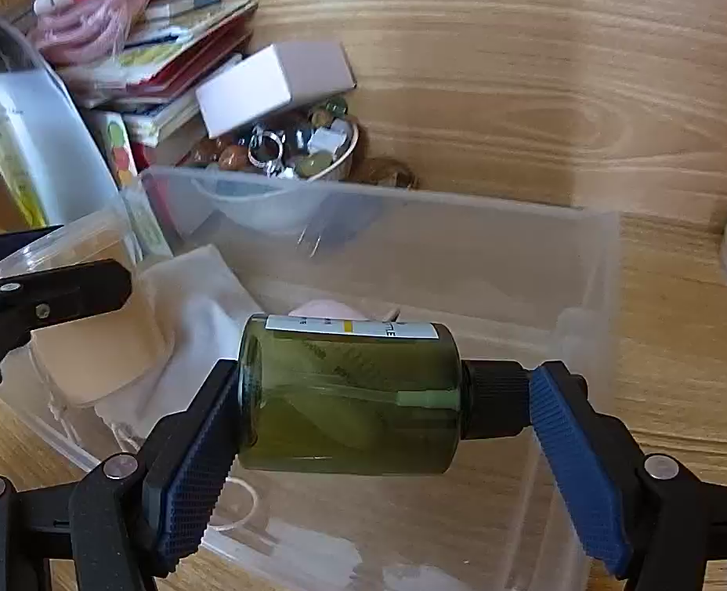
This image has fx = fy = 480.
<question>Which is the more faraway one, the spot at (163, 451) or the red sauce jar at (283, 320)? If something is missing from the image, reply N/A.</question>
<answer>N/A</answer>
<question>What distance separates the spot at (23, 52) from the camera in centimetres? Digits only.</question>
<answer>21.0</answer>
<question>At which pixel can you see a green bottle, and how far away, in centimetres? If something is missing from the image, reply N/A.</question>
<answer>(352, 395), 10.2 cm</answer>
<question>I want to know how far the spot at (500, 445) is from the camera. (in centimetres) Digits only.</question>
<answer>19.8</answer>
